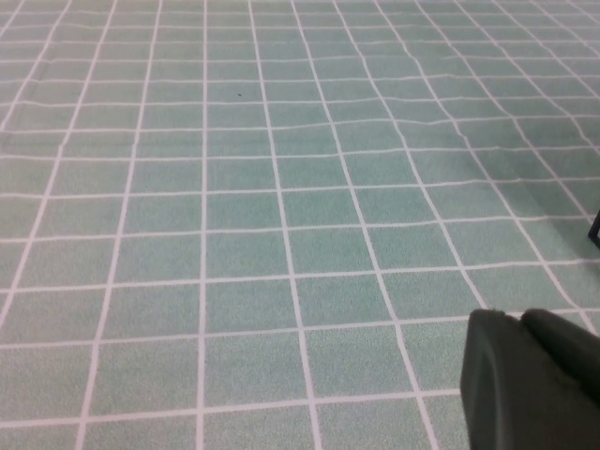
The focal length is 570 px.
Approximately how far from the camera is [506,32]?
0.588 m

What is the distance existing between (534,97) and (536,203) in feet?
0.514

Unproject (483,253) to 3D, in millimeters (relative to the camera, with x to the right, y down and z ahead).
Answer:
(106, 9, 325)

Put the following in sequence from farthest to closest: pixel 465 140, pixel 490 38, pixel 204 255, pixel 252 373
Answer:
pixel 490 38
pixel 465 140
pixel 204 255
pixel 252 373

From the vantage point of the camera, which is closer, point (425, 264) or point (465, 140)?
point (425, 264)

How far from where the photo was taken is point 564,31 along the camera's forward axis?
0.599 metres

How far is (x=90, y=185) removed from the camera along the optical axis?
356 millimetres

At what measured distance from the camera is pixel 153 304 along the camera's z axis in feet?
0.931

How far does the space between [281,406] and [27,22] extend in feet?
1.589

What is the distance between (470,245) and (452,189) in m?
0.054

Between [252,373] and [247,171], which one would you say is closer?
[252,373]

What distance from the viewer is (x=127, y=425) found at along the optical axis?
9.18 inches

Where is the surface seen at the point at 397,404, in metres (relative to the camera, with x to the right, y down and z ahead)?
(0.043, 0.072, 0.246)

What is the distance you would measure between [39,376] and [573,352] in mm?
225

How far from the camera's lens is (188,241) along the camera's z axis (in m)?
0.320

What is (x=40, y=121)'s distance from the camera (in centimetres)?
41.0

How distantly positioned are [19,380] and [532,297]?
0.250m

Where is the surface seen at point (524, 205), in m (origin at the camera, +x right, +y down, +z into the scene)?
(0.143, -0.020, 0.361)

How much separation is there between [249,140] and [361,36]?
22.5cm

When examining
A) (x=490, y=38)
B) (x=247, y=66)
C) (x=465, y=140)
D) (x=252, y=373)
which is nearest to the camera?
(x=252, y=373)

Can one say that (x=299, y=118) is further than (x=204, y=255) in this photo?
Yes

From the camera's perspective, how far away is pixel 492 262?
1.046 feet

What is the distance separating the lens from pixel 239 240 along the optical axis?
0.323 m
